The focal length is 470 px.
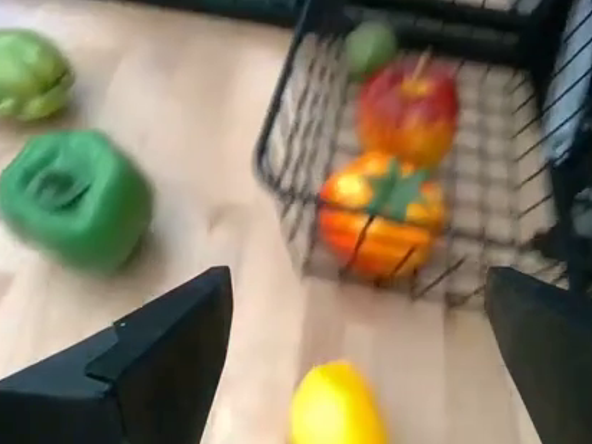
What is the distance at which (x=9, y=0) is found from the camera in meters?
0.446

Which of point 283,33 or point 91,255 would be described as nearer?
point 91,255

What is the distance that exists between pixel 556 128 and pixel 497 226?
11.3cm

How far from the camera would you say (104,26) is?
0.437m

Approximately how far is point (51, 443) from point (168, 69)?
1.333 feet

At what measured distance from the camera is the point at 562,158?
380 mm

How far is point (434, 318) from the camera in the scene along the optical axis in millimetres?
309

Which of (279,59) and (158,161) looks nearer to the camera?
(158,161)

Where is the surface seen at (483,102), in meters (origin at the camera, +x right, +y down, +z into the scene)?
(0.174, -0.111, 0.421)

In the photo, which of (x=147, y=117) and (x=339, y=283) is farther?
(x=147, y=117)

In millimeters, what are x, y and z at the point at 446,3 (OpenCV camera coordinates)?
(154, -224, 464)

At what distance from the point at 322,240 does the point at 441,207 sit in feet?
0.257

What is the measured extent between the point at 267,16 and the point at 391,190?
0.258 metres

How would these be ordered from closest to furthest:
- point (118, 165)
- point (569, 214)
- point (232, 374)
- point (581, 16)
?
point (118, 165) < point (232, 374) < point (569, 214) < point (581, 16)

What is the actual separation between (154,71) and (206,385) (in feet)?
1.231

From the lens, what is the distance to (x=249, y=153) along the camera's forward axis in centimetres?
37.0

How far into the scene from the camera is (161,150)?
1.200 ft

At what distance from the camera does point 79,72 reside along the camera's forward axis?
15.88 inches

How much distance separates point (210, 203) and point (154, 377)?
27.9 centimetres

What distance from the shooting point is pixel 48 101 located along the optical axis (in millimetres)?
342

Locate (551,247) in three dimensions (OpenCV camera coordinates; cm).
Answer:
(19.2, 1.9, 33.9)

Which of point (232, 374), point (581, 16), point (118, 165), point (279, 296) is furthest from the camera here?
point (581, 16)

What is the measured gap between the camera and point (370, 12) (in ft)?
1.509
